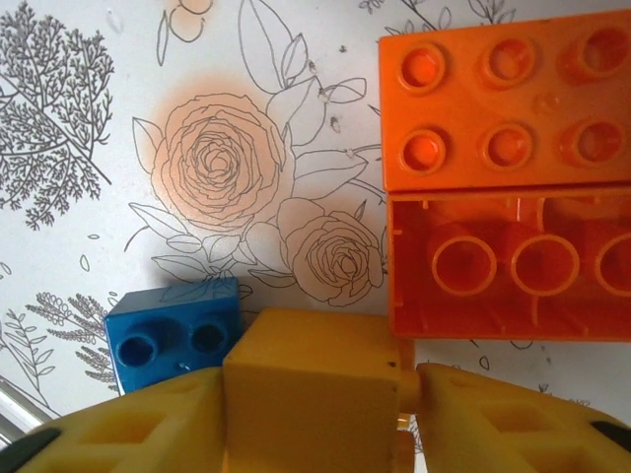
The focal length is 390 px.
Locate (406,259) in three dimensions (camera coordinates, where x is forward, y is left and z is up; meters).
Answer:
(0.086, -0.020, -0.005)

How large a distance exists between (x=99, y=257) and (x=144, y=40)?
66 millimetres

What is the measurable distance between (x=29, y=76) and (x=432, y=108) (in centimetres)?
11.5

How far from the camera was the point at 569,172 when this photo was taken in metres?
0.075

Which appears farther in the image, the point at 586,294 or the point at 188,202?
the point at 188,202

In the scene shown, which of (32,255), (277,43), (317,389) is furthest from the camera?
(32,255)

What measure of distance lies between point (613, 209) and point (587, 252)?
1.0cm

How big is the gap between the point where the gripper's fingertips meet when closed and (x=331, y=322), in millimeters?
15

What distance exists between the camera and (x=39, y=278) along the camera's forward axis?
12.5 cm

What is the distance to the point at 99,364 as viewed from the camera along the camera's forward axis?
0.419 ft

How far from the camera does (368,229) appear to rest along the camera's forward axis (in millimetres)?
104

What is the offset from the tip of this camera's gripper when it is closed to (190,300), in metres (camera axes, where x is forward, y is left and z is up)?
(0.010, 0.035, 0.018)

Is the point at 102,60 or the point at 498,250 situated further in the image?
the point at 102,60

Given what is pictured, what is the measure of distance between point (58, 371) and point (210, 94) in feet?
0.353

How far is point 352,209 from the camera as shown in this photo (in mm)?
104

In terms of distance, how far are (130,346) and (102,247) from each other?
0.035m

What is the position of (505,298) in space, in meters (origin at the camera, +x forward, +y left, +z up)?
(0.085, -0.041, -0.014)

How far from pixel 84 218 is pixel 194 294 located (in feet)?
0.148

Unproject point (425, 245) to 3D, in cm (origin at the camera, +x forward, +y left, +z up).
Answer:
(8.6, -2.4, -0.2)

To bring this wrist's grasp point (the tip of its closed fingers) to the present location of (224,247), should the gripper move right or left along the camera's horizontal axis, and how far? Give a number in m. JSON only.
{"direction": "left", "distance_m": 0.029}

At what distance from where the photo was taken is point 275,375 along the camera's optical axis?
0.258ft

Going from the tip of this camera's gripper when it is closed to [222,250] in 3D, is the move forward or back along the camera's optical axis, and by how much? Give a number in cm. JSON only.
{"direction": "forward", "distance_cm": 1.9}

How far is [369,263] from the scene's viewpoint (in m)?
0.106

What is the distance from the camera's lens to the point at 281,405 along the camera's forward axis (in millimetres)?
79

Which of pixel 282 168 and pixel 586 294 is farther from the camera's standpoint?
pixel 282 168

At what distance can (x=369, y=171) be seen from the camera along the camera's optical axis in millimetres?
101

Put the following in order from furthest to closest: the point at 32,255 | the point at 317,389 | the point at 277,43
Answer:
the point at 32,255 → the point at 277,43 → the point at 317,389
